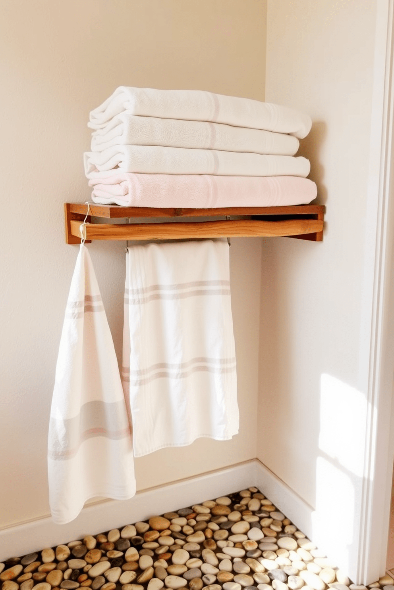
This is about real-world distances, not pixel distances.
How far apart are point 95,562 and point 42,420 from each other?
440 mm

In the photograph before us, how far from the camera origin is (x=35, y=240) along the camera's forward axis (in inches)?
52.6

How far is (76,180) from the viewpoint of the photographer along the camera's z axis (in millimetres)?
1364

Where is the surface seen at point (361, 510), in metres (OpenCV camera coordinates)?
(0.44, 0.58, 1.33)

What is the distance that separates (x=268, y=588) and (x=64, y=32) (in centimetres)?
157

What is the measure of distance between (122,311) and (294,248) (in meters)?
0.56

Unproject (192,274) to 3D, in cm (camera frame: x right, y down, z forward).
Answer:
(-1, -6, 139)

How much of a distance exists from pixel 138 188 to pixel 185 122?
0.68ft

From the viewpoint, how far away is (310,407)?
153 cm

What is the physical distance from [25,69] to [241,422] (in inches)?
50.9

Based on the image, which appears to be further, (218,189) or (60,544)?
(60,544)

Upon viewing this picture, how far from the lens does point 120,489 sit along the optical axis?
4.55 feet

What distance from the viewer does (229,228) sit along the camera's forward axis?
129 centimetres

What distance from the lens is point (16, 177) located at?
50.6 inches

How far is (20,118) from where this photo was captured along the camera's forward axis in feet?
4.15

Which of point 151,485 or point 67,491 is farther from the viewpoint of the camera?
point 151,485

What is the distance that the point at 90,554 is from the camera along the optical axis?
1.47 m

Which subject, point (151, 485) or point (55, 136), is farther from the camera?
point (151, 485)

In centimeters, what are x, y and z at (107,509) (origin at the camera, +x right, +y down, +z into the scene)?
(-28, 67, 156)

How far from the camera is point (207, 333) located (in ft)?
4.71

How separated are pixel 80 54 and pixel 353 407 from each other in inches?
46.7
